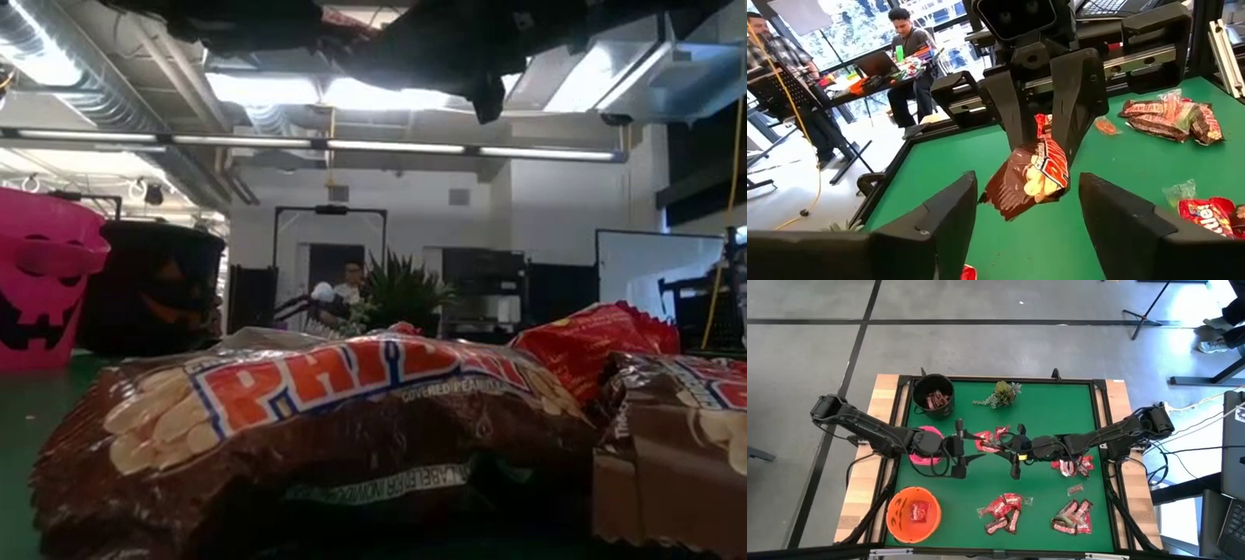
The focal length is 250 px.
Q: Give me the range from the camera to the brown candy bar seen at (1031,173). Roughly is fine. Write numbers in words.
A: one hundred five millimetres
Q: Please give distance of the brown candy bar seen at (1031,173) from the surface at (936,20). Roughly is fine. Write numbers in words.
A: three thousand four hundred sixty-seven millimetres
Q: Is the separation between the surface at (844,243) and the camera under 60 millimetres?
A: yep
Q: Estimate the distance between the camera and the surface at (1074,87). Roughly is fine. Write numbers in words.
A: one hundred fifty-six millimetres
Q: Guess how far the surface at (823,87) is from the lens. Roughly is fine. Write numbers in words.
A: two thousand one hundred sixty-seven millimetres
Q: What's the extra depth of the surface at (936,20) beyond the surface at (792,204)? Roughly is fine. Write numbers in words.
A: five hundred eighty-nine millimetres
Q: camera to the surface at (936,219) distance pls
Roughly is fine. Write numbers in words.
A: sixty-seven millimetres
